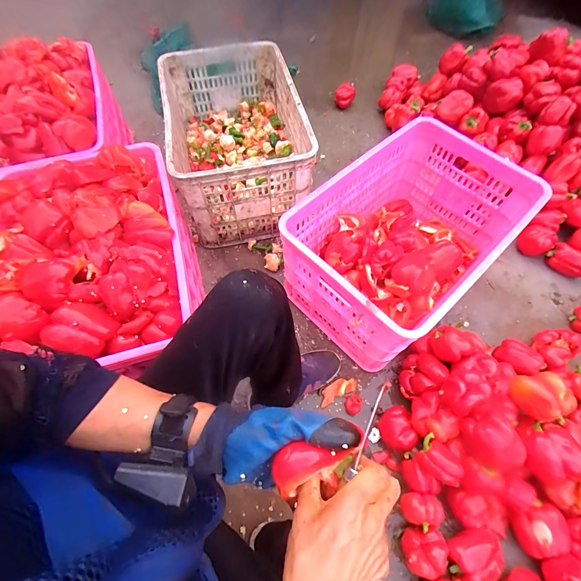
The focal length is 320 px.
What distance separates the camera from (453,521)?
0.647 metres

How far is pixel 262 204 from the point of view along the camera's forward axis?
84.1cm

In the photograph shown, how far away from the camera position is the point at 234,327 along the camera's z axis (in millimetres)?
384

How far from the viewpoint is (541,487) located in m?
0.622

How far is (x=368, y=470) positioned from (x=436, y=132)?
2.663ft

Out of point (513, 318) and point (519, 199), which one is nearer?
point (519, 199)

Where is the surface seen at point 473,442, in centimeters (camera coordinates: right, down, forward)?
(34.4, 28.7, 59.3)

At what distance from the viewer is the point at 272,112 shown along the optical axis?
1.047 meters

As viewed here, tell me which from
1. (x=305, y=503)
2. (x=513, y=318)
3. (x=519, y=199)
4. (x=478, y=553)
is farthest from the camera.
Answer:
(x=513, y=318)

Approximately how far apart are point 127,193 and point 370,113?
101.4 centimetres

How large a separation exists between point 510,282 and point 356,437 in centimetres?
85.2

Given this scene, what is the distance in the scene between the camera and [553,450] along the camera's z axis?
1.877 feet

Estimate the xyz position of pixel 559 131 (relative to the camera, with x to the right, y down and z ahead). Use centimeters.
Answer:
(78.7, -46.5, 92.3)

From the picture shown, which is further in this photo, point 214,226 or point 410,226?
point 214,226

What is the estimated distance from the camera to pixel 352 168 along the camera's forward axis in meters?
0.717

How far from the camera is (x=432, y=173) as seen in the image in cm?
88.3

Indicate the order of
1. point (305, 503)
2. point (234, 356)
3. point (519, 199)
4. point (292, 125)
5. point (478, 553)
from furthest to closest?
point (292, 125)
point (519, 199)
point (478, 553)
point (234, 356)
point (305, 503)

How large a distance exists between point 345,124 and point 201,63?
1.789 ft

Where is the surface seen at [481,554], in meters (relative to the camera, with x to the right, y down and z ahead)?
(0.343, 0.475, 0.567)

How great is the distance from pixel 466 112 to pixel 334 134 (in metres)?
0.444

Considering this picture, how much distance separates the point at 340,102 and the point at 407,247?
2.547 feet

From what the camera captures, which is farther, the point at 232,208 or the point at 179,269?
the point at 232,208

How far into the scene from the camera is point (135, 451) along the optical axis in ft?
0.998
